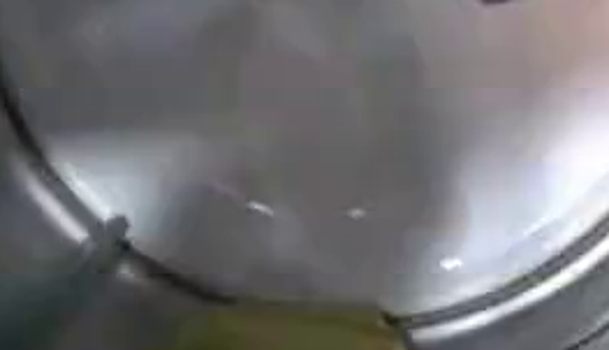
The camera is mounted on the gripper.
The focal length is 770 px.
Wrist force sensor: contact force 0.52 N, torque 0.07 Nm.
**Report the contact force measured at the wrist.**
0.52 N

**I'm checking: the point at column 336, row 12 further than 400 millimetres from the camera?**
yes

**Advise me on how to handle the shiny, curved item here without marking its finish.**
Grip gently with soft pads.

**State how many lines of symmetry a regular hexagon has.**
A regular hexagon has six lines of symmetry.

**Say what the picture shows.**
It is a blurry close-up of a shiny, silvery grey round surface with a dark-edged rim and something yellow-green at the bottom.

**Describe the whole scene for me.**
A shiny grey surface with a curved, dark-edged rim fills most of the blurry view, with bright reflections and a few small white glints. A yellow-green patch sits at the bottom edge, and a small grey piece sticks out over the rim at the lower left. A bit of something dark shows at the top edge.

